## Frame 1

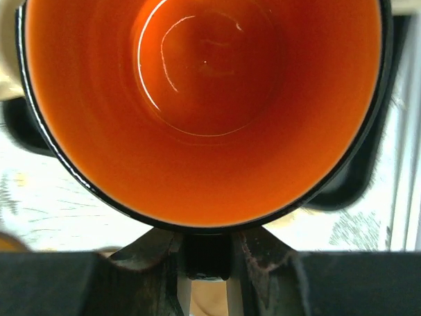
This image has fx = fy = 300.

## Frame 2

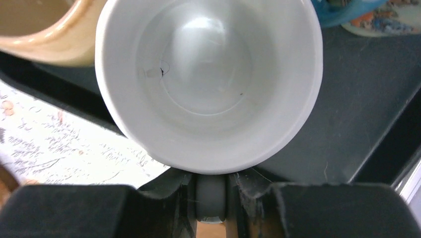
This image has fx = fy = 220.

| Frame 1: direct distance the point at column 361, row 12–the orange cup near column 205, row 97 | 8 centimeters |
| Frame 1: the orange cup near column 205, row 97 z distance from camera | 15 centimeters |
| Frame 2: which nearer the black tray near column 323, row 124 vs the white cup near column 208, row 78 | the white cup |
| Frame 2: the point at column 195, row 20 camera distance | 12 centimeters |
